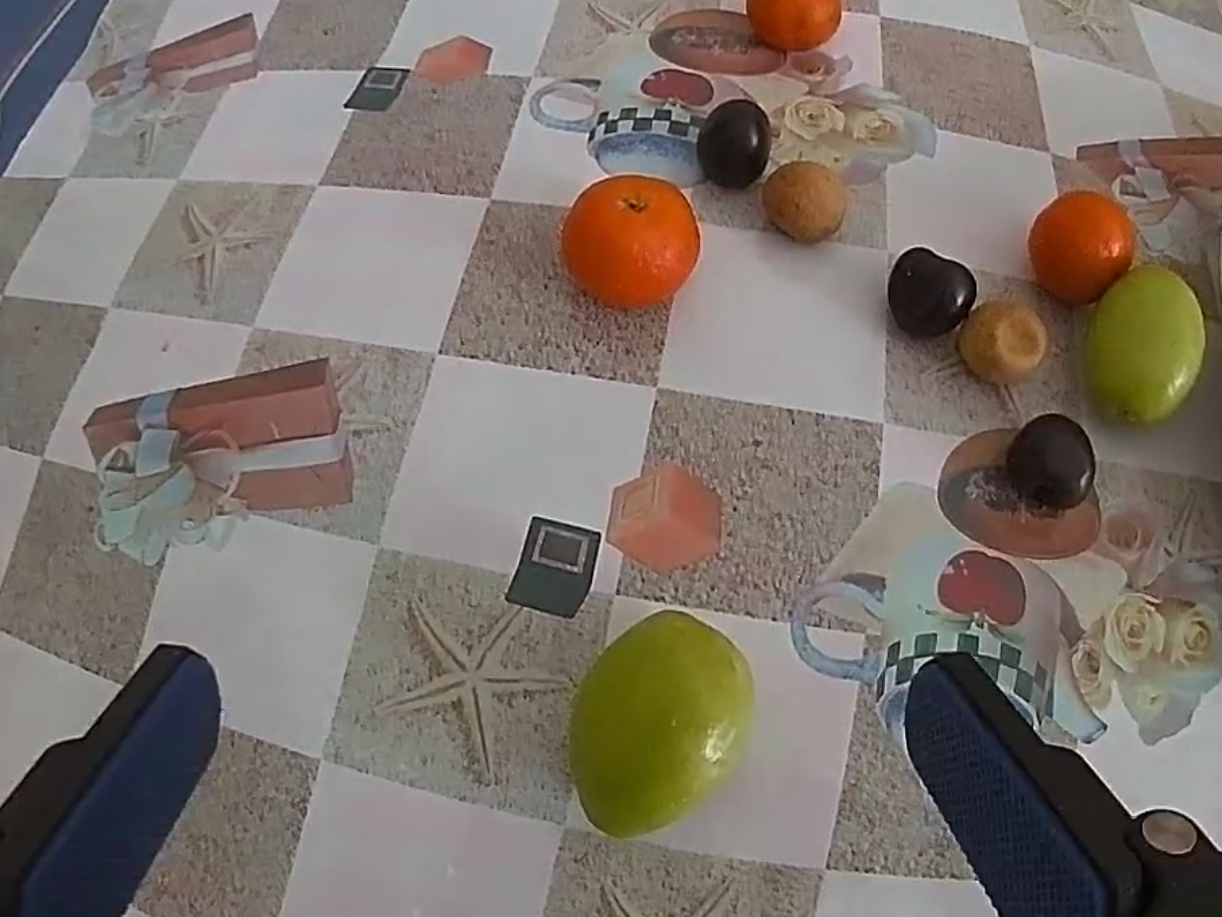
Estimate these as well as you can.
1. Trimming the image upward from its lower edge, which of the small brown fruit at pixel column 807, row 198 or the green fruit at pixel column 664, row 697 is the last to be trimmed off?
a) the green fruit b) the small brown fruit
b
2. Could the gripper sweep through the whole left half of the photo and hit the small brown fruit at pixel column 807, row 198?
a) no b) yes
a
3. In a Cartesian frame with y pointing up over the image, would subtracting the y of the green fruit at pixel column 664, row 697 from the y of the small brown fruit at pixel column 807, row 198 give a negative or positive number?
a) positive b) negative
a
